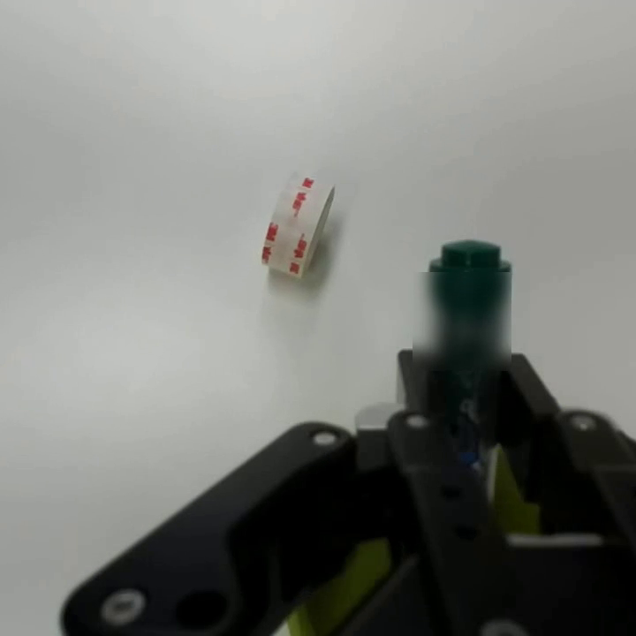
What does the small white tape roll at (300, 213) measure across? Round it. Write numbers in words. two centimetres
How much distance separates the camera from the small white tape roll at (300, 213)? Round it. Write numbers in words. twenty-seven centimetres
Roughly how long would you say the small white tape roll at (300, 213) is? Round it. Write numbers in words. four centimetres
